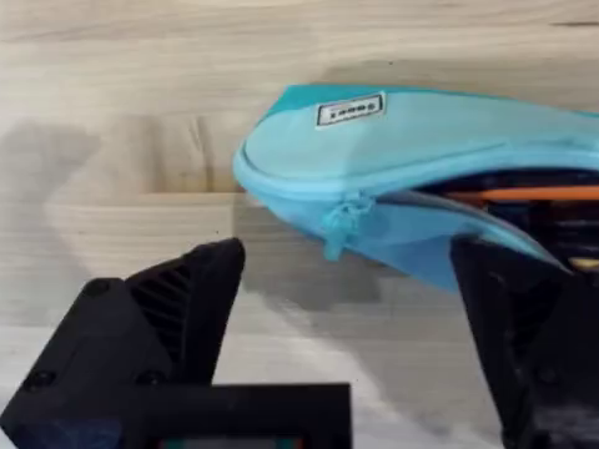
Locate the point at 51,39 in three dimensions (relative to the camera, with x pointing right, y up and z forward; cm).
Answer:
(-14.7, 11.1, 28.7)

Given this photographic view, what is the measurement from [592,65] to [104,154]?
0.941 feet

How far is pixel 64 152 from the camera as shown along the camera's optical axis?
0.300 meters

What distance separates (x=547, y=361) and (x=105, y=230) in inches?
10.86

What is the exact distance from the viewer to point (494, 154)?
158mm

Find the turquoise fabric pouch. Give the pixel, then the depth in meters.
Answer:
(439, 175), 0.184 meters

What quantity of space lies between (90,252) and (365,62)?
210 millimetres

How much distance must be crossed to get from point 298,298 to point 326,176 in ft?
0.408

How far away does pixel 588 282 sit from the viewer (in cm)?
11.1

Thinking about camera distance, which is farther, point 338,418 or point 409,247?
point 409,247

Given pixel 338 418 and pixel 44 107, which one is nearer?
pixel 338 418

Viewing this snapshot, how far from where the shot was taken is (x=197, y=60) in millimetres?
272

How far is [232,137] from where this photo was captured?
276mm

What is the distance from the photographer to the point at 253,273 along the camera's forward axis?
0.290 metres

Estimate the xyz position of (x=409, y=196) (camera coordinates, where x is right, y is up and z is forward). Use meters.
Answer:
(0.047, 0.012, 0.189)

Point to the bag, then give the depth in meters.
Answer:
(487,187), 0.214 meters

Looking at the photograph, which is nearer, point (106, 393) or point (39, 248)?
point (106, 393)

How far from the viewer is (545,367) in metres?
0.091

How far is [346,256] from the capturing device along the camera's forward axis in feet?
0.906
